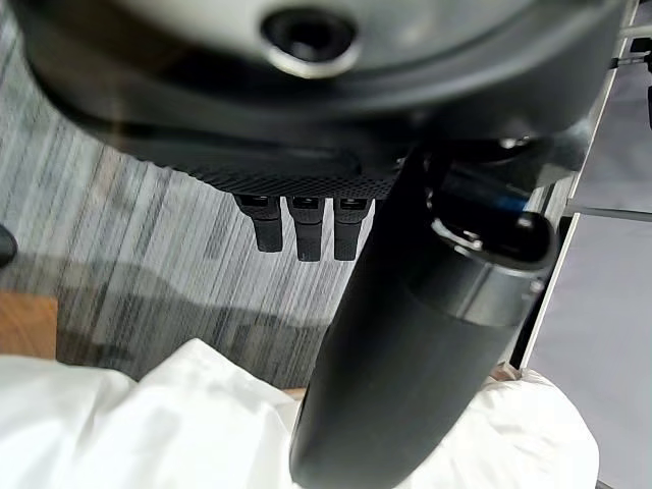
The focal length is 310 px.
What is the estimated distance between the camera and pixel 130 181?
579 mm

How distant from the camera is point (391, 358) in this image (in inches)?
2.49

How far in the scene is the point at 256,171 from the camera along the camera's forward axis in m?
0.072

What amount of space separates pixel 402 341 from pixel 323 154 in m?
0.039

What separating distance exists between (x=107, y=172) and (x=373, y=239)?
0.664 metres

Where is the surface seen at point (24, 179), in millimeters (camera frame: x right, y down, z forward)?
(-506, -124, 490)

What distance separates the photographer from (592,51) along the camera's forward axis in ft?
0.134

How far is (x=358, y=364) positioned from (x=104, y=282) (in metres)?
0.697

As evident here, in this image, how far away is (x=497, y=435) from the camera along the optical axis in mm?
528

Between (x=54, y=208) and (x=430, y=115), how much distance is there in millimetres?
693

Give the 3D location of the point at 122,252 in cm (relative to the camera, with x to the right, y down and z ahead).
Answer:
(-42.2, -1.0, 60.0)

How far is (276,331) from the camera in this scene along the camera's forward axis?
0.890 m

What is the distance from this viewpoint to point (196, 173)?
0.085 metres

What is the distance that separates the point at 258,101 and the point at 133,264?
0.699m

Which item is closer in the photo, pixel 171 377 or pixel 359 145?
pixel 359 145

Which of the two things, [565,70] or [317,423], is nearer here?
[565,70]

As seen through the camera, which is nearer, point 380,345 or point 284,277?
point 380,345

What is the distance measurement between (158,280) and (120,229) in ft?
0.409

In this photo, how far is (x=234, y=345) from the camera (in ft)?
2.673

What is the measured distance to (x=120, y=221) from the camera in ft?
1.921

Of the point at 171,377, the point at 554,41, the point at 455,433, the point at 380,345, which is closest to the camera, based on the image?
the point at 554,41

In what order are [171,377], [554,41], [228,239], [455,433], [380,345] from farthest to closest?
[228,239] → [455,433] → [171,377] → [380,345] → [554,41]

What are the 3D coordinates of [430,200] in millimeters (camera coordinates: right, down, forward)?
(15, -10, 54)
